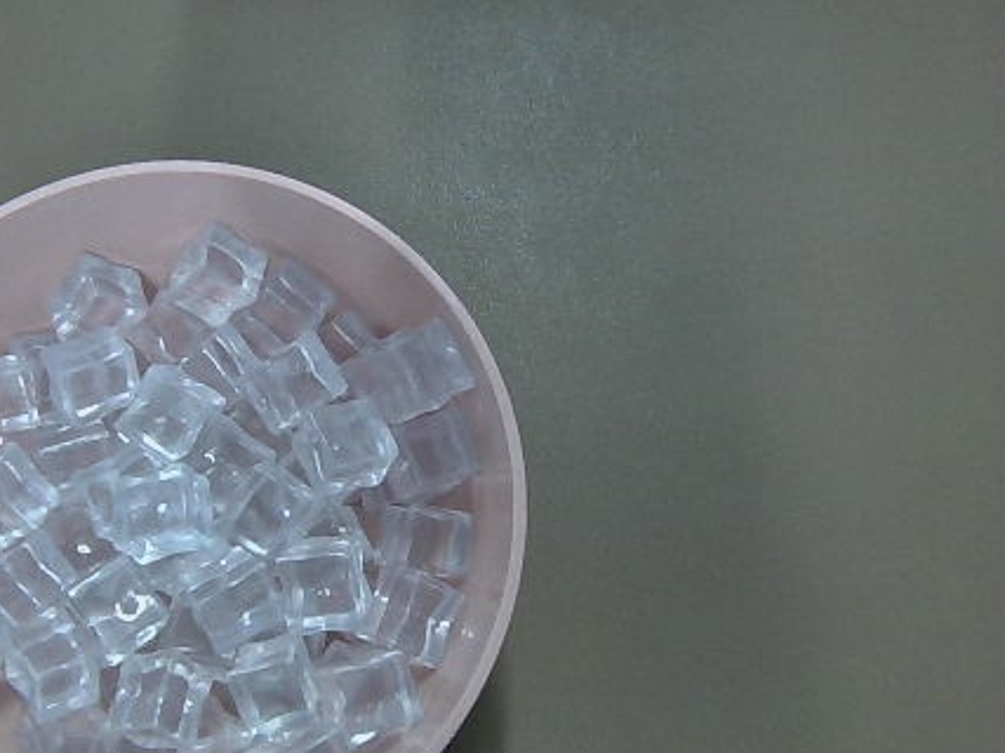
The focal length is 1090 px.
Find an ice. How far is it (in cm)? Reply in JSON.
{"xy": [217, 274], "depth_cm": 34.3}
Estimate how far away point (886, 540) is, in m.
0.377
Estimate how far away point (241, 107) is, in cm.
42.5
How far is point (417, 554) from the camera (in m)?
0.333
